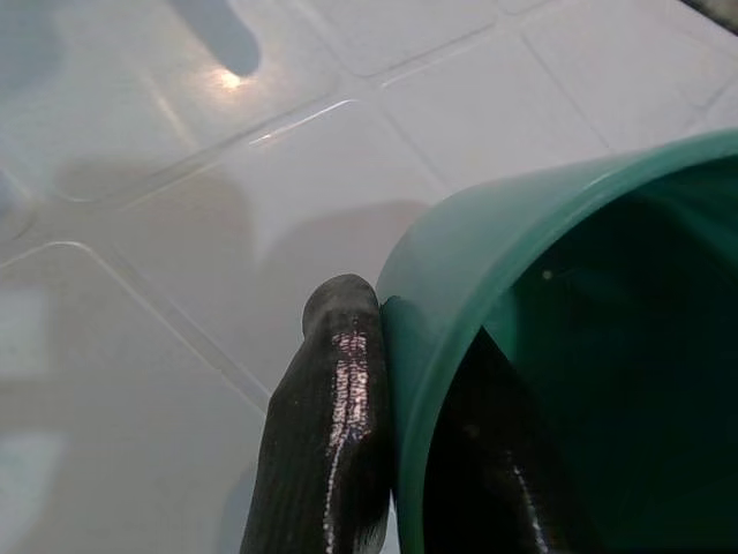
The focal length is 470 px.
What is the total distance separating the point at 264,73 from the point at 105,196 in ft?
0.227

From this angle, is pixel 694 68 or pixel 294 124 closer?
pixel 294 124

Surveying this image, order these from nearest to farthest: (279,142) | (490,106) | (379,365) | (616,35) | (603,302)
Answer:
(379,365) → (603,302) → (279,142) → (490,106) → (616,35)

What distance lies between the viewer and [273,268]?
150mm

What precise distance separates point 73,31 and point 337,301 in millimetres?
133

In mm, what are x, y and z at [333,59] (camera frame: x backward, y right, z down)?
(-177, -13, -81)

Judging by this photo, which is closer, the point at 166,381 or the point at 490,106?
the point at 166,381

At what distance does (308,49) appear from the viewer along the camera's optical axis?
17.4 cm

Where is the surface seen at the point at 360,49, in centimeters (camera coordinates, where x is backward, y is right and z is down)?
(-18.3, -0.3, -8.8)

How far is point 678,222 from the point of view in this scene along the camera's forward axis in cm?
10.4

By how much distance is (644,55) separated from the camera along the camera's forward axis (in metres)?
0.259

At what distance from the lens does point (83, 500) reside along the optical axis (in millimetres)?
118

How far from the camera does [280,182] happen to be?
0.158 m

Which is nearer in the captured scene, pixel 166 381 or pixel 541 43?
pixel 166 381

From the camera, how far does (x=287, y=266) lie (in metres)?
0.152

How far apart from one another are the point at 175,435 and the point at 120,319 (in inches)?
1.42

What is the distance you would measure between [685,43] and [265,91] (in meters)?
0.267

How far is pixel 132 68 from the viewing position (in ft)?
0.483

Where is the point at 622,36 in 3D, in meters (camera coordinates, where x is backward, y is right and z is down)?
(-0.255, 0.140, -0.129)

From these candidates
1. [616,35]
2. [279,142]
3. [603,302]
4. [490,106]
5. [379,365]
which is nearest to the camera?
[379,365]

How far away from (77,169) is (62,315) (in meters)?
0.043

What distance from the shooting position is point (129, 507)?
0.121 m
